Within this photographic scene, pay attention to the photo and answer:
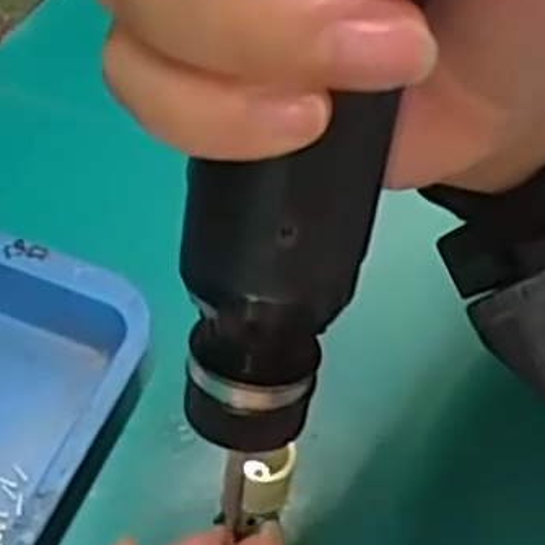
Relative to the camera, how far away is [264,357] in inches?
6.63

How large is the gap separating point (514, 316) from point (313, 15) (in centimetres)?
8.4

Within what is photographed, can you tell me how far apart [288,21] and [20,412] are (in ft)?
0.697

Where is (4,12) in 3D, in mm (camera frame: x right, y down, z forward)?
(-127, -123, 434)

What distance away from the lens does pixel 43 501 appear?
0.262 metres

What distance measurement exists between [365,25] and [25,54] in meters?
0.322

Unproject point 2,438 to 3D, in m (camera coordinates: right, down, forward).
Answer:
(-0.084, 0.051, 0.294)

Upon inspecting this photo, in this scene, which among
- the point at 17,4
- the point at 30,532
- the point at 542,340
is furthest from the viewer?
the point at 17,4

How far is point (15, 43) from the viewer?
1.366ft

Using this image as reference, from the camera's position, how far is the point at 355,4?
0.121 meters

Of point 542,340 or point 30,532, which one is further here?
point 30,532

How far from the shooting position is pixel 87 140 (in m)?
0.391

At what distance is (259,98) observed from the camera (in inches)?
5.13

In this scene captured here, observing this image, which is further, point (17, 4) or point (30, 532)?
point (17, 4)

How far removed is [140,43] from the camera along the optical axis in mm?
135

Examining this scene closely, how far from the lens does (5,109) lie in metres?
0.384

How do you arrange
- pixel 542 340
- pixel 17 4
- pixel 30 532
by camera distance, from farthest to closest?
pixel 17 4, pixel 30 532, pixel 542 340

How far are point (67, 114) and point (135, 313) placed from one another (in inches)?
4.97

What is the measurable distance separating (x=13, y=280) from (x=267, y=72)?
21.0cm

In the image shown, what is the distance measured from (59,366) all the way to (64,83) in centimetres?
14.6

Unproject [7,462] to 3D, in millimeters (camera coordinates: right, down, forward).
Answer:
(-81, 58, 289)

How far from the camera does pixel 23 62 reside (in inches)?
16.02
